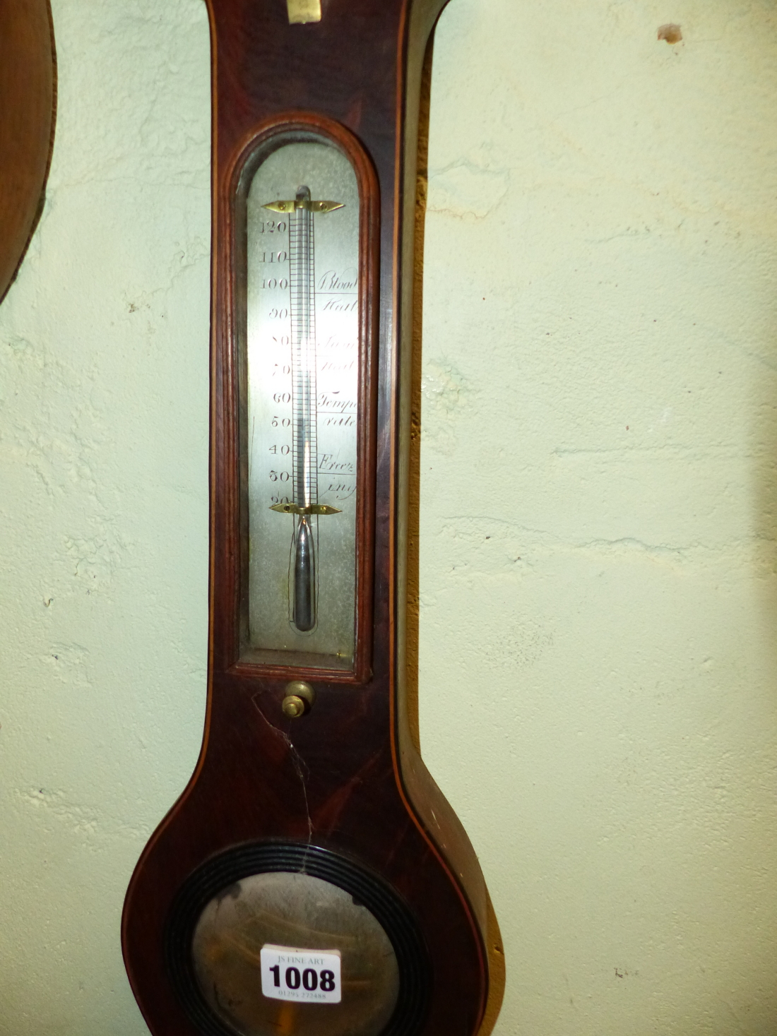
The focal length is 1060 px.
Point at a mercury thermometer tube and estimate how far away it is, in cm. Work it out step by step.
Pixel: (301, 404)
Edges: (301, 186), (304, 631)
Span in pixels = sqrt((304 - 301)^2 + (631 - 186)^2) = 445 px
Actual span ≈ 20.0 cm
Depth = focal length * actual span / span in pixels = 1060 * 20.0 / 445 = 47.6 cm
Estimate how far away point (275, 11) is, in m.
0.451
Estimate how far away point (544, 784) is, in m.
0.542
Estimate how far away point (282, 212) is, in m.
0.467
